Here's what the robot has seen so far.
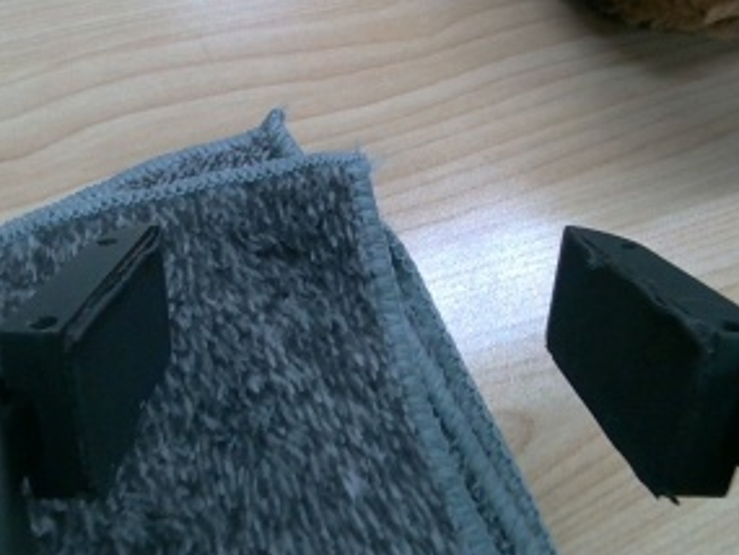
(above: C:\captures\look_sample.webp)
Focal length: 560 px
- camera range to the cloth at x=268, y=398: 0.117 m
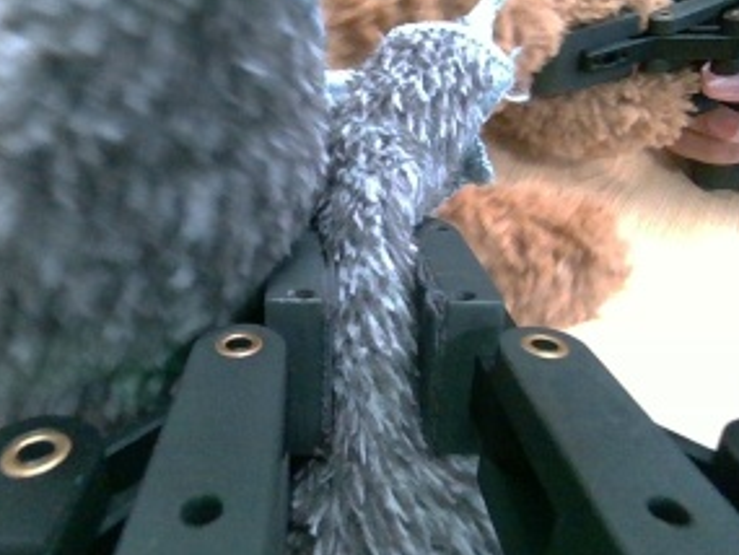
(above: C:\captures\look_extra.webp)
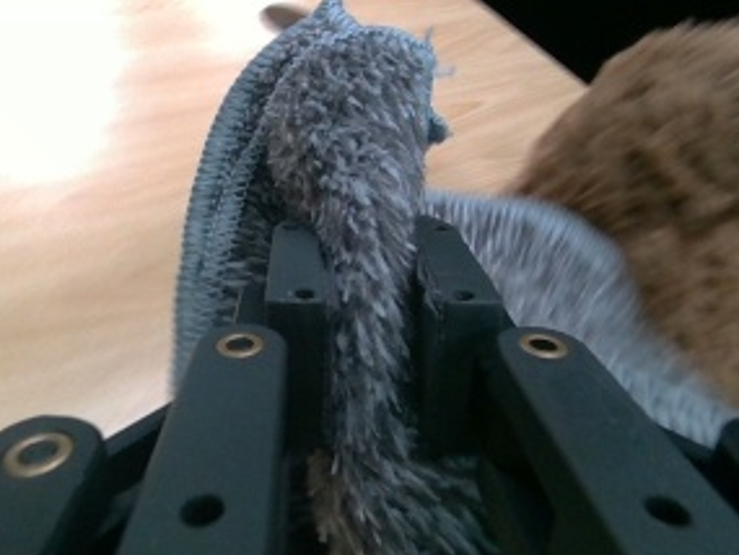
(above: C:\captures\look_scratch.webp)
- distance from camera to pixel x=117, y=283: 0.241 m
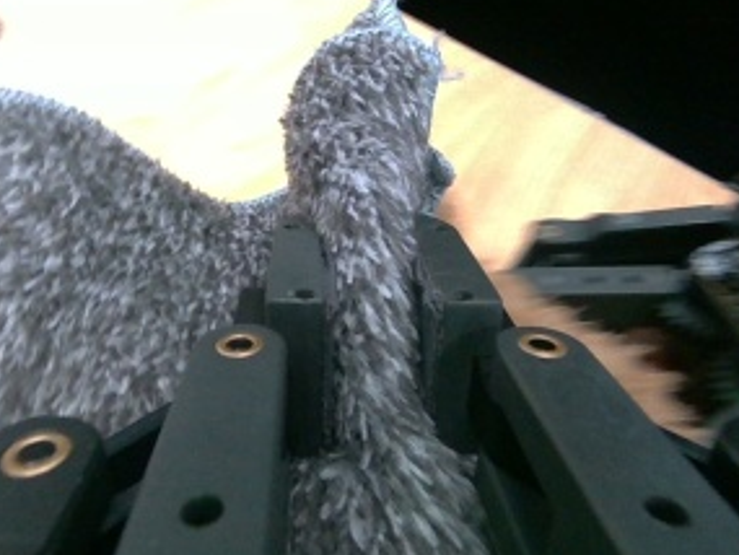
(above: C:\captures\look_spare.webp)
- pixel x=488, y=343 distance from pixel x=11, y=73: 0.337 m
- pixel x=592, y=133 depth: 0.391 m
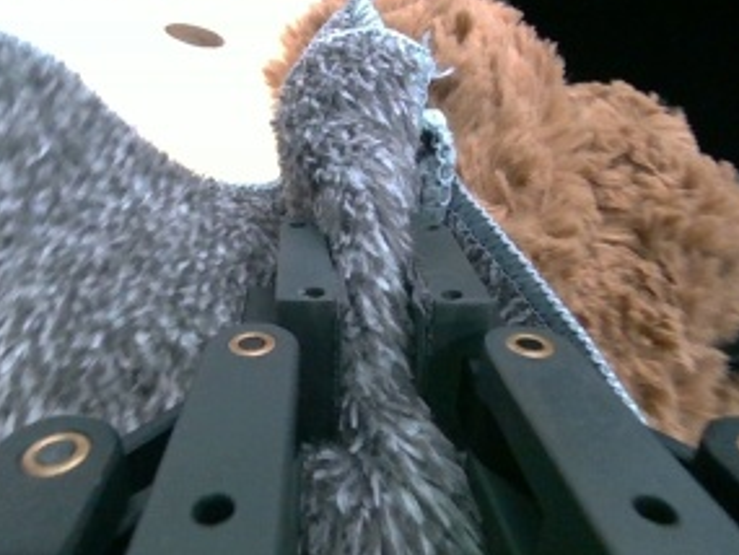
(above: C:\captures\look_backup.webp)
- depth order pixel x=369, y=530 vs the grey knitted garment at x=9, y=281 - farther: The grey knitted garment at x=9, y=281
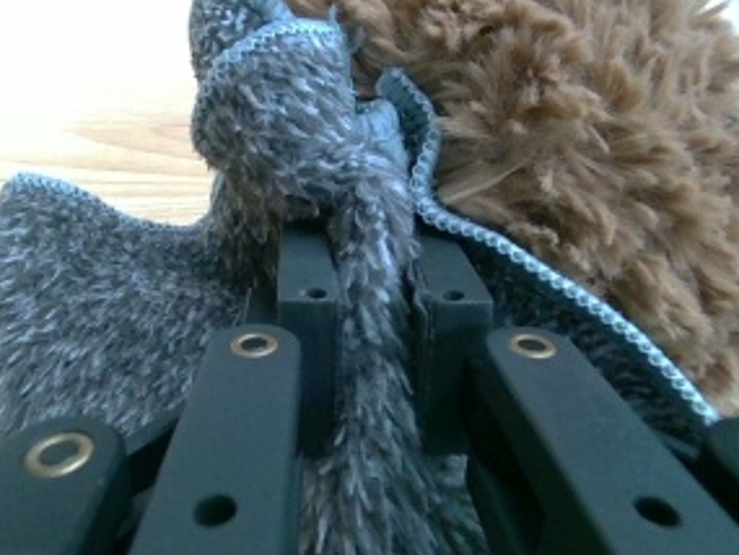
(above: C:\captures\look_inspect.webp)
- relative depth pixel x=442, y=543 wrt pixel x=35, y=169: -0.088 m
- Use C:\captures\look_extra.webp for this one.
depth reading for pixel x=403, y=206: 0.101 m
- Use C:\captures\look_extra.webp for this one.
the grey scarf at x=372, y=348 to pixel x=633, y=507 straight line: 0.044 m
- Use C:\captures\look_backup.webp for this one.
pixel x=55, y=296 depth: 0.132 m
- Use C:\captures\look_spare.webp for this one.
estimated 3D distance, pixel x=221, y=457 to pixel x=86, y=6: 0.401 m
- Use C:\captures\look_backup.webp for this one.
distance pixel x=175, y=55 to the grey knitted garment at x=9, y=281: 0.324 m
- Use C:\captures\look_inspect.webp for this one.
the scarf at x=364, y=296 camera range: 0.090 m
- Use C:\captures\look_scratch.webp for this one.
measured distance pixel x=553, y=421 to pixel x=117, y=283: 0.222 m
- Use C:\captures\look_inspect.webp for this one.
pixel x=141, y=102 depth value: 0.212 m
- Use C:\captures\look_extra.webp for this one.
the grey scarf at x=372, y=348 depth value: 0.088 m
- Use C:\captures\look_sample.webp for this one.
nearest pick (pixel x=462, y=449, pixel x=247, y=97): Pixel x=462, y=449
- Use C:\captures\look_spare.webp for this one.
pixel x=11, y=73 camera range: 0.304 m
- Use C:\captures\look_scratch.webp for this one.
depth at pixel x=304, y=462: 0.087 m
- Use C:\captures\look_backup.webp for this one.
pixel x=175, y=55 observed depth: 0.403 m
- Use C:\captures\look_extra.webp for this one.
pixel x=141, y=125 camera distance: 0.085 m
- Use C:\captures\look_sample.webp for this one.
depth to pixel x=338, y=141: 0.163 m
